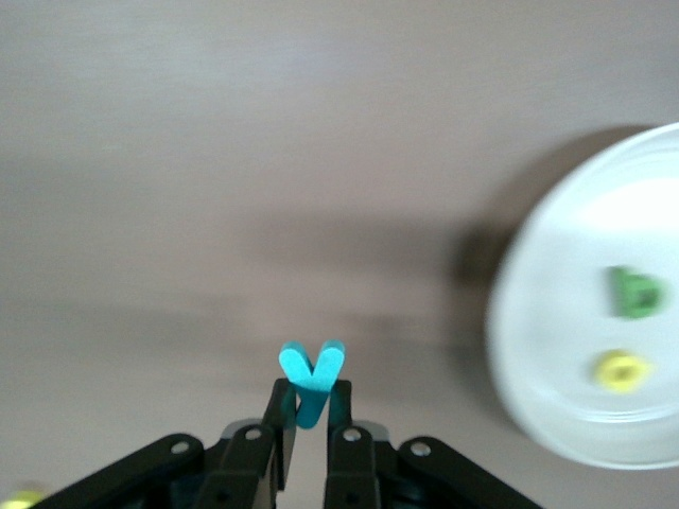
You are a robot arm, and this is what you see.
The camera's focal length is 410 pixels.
Give the 3D distance separating pixel (460,387) and pixel (545,101). Measure in cm. Number only.

17.0

whether pixel (460,387) is farther from the viewer than pixel (222,171)
True or false?

True.

Estimate how far pixel (394,173) lies from pixel (633,259) in the physical scene. Measure in cm. Number only.

14.5

Tell me the distance from the viewpoint to pixel (545,101). Measure in cm. Number only.

21.1

Would you say pixel (633,259) sits under 10 cm away from the camera? True or false?

False.

Can you tell if pixel (97,422) is more than 60 cm away from the camera? True or false?

False.

what is distance of pixel (394,173) to the camera
Measure in cm. Number only.

21.9

